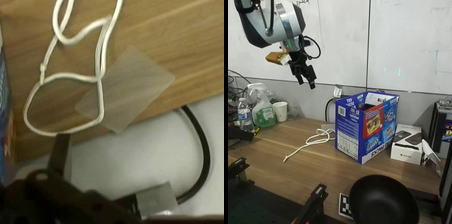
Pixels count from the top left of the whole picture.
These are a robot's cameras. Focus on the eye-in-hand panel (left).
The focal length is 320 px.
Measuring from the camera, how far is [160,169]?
498 millimetres

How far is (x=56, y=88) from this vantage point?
18.53 inches

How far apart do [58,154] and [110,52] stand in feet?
1.052

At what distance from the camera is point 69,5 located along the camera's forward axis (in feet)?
1.244

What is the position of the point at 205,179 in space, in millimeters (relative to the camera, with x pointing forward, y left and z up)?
(471, -135, -97)

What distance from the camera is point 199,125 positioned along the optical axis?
1.676 ft

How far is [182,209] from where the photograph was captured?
18.39 inches

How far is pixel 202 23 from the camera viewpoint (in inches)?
16.86

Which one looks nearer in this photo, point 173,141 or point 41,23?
point 41,23

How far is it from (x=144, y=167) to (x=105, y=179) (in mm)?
64

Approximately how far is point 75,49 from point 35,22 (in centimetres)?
6.4

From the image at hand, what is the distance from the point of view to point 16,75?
0.445m

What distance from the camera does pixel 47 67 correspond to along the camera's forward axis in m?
0.445

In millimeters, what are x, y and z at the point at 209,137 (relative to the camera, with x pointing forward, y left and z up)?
(513, -153, -41)

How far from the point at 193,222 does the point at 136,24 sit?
13.84 inches

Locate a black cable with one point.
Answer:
(206, 151)

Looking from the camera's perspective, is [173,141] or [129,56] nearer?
[129,56]

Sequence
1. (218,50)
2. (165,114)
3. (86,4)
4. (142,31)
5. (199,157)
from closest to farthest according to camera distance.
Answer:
(86,4) → (142,31) → (218,50) → (199,157) → (165,114)
